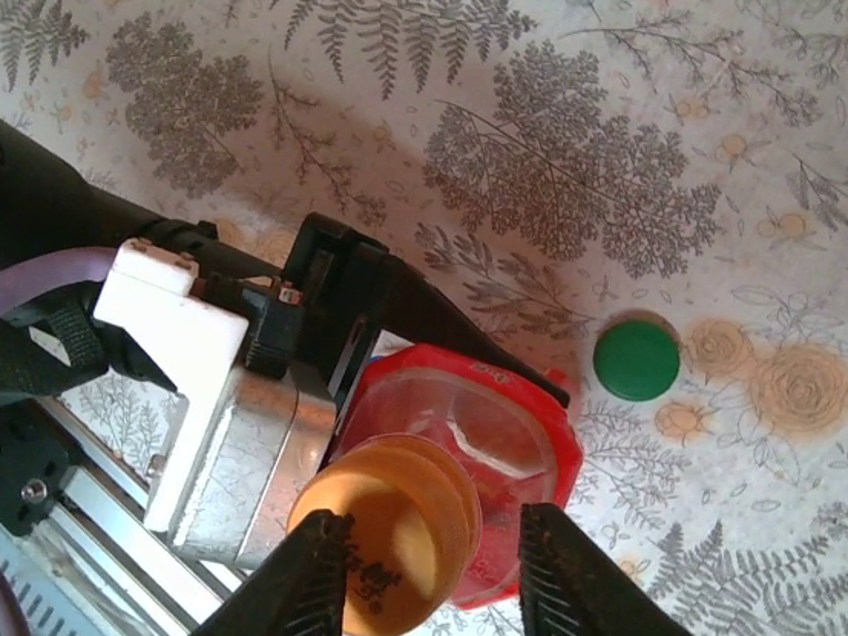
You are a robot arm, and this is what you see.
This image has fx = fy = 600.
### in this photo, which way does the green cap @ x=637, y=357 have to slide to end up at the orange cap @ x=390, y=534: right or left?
Left

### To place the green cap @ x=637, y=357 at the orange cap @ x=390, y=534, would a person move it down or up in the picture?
Down

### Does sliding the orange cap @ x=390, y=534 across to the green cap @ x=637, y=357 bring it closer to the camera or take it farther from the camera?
Farther

